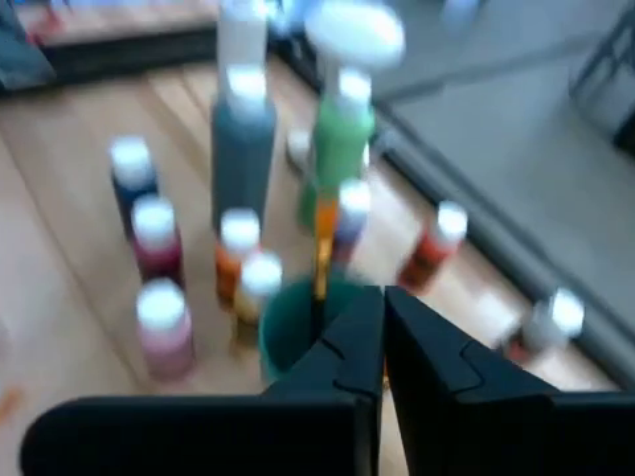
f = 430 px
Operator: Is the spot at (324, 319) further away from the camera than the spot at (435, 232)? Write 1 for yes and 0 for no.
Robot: 0
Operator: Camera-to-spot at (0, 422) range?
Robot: 0.300 m.
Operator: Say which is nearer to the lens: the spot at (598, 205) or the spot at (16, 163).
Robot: The spot at (16, 163).
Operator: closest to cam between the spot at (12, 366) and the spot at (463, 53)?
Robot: The spot at (12, 366).
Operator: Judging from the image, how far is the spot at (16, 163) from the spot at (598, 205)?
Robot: 2.253 m.
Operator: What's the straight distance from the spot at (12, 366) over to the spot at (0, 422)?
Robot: 0.038 m.
